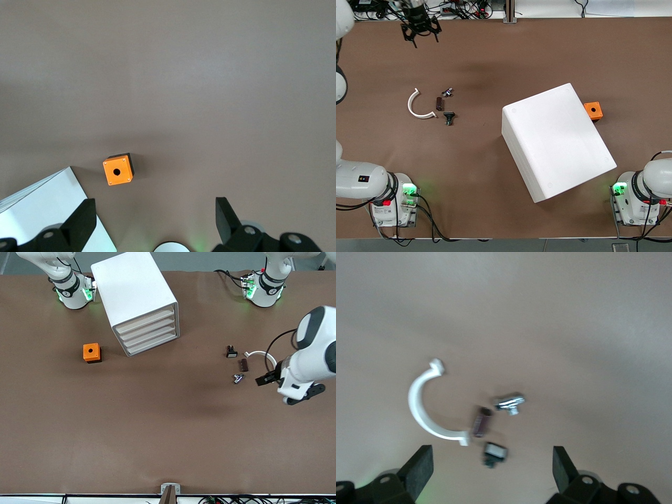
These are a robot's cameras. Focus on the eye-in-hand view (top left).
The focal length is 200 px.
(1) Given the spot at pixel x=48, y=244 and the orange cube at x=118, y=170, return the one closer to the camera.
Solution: the spot at pixel x=48, y=244
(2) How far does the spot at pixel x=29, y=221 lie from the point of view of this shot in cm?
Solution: about 44.0 cm
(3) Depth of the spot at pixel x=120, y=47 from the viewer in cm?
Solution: about 62.3 cm
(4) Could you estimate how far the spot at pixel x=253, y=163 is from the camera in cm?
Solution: about 66.3 cm
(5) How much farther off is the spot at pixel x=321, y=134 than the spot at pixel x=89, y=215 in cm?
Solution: about 50.5 cm
